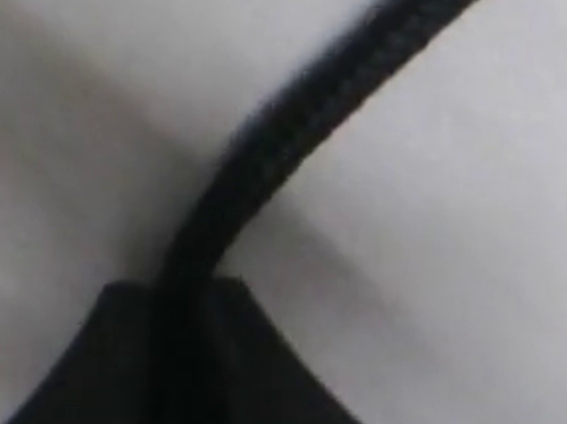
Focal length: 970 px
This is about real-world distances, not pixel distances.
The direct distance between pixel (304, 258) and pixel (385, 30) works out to 3.1 centimetres.
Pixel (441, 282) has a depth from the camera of 13.3 centimetres.
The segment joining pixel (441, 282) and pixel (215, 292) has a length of 3.3 centimetres.
